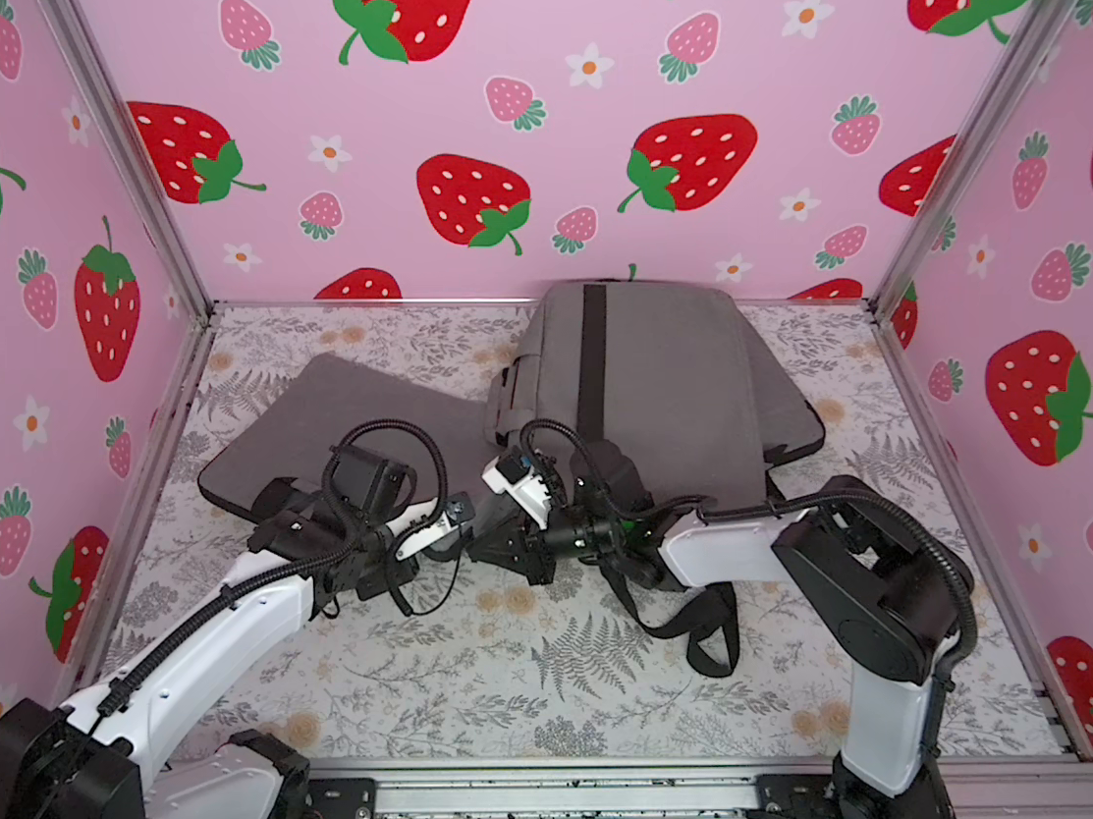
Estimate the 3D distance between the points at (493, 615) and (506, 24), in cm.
74.8
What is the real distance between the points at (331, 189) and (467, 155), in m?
0.218
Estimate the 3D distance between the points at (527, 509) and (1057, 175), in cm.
78.9
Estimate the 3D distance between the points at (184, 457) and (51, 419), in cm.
20.9
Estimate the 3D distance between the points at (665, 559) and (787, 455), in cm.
39.9
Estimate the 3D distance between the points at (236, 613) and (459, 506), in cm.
27.0
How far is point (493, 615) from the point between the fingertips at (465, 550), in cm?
10.4
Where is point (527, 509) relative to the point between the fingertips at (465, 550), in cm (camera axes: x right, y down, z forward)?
7.2, -6.0, -5.5
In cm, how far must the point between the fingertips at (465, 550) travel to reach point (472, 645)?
12.2
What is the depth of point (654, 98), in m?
0.989
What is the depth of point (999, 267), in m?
1.006
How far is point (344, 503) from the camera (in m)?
0.651
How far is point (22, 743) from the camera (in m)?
0.413
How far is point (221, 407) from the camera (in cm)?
111.1
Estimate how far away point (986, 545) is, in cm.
100.6
